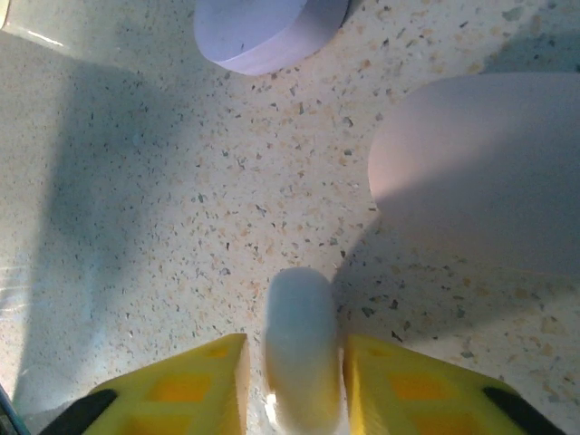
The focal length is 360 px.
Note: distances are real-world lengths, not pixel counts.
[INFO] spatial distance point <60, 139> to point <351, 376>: 12 in
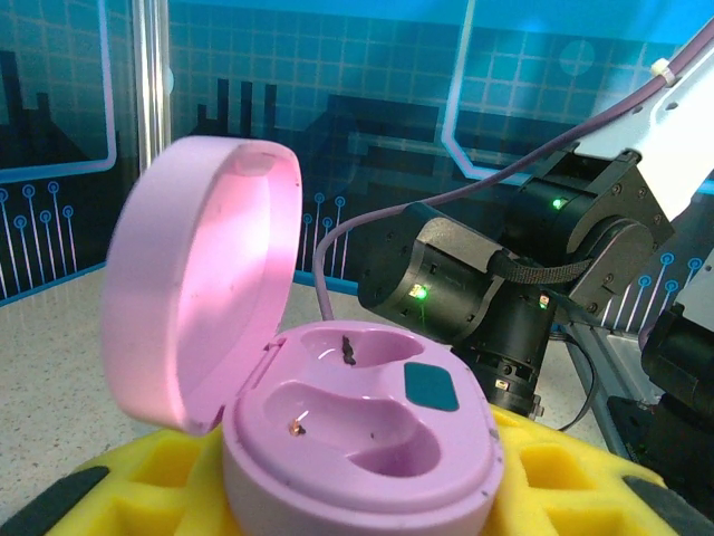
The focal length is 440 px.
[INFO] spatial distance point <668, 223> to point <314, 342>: 10 in
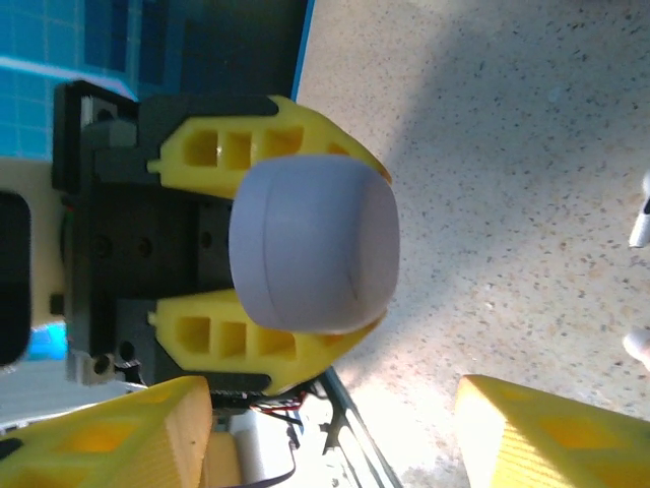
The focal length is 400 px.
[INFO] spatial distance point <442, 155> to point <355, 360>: 8 in
